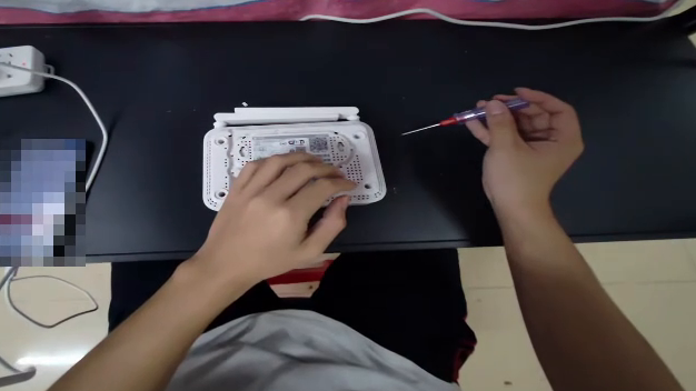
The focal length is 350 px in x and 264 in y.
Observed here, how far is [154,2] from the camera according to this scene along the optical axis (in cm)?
33.9

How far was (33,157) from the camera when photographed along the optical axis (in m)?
0.35

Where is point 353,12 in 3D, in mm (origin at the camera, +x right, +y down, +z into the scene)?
(12, -332, 437)

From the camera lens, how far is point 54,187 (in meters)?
0.36

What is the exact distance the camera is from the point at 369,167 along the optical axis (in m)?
0.37

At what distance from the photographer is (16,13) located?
0.34 meters

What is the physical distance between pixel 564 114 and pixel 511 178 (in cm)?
9.2

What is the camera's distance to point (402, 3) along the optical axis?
0.44m

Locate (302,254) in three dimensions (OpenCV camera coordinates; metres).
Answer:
(-0.037, 0.057, 0.293)

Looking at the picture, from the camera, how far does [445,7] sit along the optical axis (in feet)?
1.48

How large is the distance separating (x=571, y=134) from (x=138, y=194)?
17.75 inches

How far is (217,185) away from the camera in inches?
13.39

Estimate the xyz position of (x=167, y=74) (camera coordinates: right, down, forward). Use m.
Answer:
(-0.231, -0.201, 0.392)

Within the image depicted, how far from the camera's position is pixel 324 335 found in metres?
0.47

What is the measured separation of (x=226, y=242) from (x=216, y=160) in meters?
0.12
